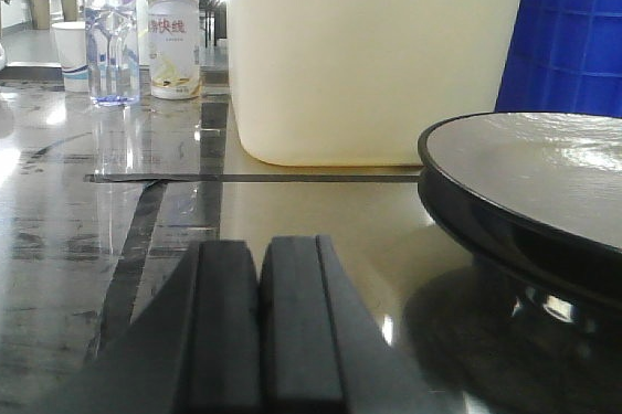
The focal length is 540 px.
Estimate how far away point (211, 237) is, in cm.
34.3
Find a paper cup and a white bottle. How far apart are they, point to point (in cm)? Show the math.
Paper cup: pixel (70, 55), depth ≈ 68.4 cm
White bottle: pixel (175, 22), depth ≈ 64.5 cm
Difference across the image ≈ 14.1 cm
Depth difference = 68.4 - 64.5 = 3.9 cm
Total distance = √(difference across the image² + depth difference²) = √(14.1² + 3.9²) = 14.6 cm
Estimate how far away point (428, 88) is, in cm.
44.0
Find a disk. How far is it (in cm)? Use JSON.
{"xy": [534, 166], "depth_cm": 31.6}
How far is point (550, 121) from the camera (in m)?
0.360
